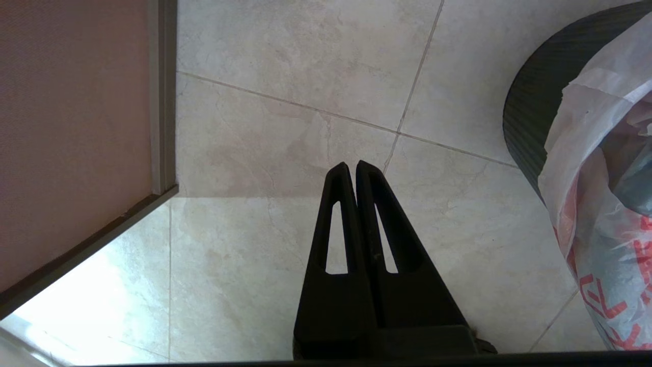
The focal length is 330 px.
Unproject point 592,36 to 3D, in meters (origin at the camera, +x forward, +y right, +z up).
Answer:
(0.263, 0.216, 0.122)

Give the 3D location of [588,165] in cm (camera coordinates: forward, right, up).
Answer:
(15.5, 12.5, 1.0)

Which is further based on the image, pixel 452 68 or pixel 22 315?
pixel 22 315

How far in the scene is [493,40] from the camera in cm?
35.8

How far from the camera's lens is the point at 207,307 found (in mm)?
620

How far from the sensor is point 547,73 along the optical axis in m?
0.299

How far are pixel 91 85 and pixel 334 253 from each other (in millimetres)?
384

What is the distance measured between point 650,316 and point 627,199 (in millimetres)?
60

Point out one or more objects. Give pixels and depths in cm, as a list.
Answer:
- bin [529,118]: 30.7 cm
- floor tiles [254,127]: 45.3 cm

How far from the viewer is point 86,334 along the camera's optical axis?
2.422ft

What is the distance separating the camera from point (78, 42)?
30.0cm

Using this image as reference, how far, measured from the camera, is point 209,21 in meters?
0.406

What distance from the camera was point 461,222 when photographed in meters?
0.447

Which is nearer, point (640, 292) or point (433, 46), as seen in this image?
point (640, 292)

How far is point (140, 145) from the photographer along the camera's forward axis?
42.7 centimetres

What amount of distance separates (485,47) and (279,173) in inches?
11.84

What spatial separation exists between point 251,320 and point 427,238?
0.361 m

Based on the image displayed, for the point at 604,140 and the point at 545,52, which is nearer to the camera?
the point at 604,140
